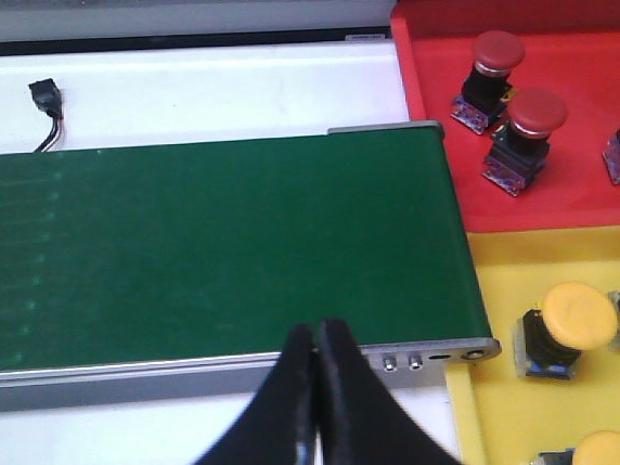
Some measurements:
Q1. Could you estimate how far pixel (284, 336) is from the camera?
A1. approx. 11.4 inches

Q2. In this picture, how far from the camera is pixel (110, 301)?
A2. approx. 11.9 inches

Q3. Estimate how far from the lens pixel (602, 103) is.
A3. approx. 17.8 inches

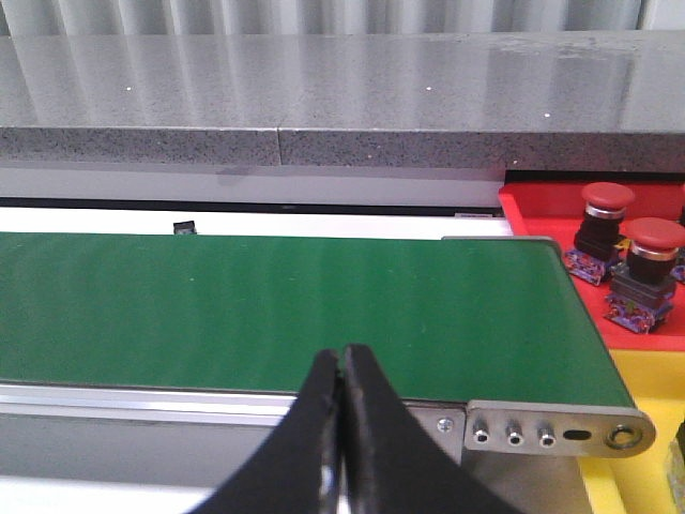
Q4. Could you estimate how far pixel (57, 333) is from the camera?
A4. approx. 11.6 inches

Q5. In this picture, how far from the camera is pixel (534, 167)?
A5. approx. 19.6 inches

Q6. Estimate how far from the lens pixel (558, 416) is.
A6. approx. 9.2 inches

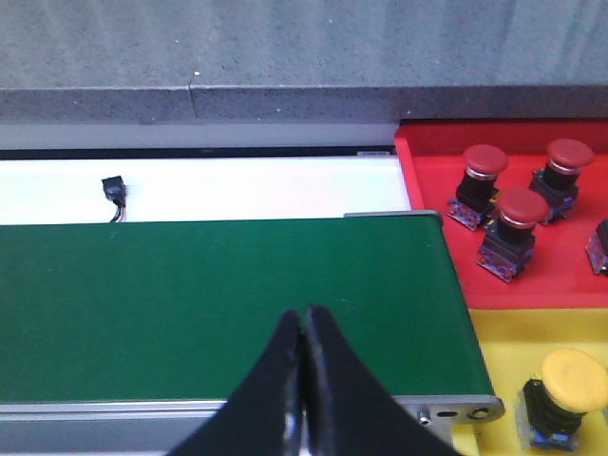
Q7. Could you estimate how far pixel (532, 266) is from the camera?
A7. approx. 16.5 inches

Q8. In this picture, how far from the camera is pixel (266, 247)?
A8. approx. 14.0 inches

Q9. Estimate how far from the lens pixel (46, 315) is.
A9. approx. 12.5 inches

